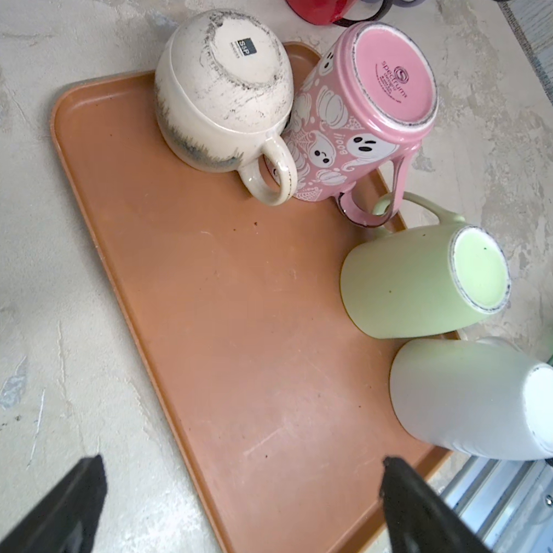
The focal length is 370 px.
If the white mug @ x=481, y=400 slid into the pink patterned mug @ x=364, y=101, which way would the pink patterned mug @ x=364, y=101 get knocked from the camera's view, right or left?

left

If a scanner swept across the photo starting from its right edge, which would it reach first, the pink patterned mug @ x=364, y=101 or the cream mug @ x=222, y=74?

the pink patterned mug

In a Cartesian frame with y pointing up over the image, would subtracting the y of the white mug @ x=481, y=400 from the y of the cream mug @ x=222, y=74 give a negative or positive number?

positive

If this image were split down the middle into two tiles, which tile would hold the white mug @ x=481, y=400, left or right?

right

